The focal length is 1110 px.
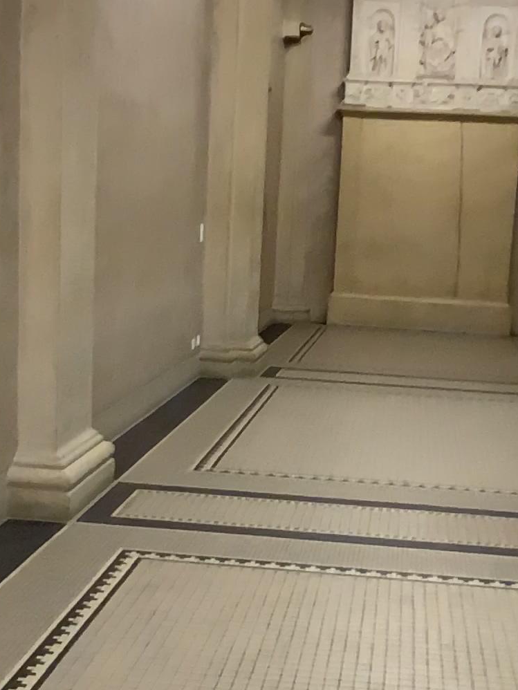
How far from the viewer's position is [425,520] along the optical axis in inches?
190

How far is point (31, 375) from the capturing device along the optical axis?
4.88 metres

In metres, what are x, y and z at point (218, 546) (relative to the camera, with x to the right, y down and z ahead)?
(-0.16, 0.82, 4.47)

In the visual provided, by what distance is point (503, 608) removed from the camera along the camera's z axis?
3.92m

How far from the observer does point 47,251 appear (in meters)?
4.89

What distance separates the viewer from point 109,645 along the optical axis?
11.3 ft

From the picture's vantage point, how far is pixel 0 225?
460 centimetres

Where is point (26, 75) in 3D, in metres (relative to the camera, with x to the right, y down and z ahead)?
(-0.96, -1.12, 4.69)

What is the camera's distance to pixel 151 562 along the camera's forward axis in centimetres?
425

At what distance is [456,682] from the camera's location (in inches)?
129

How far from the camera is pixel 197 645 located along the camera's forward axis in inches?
137
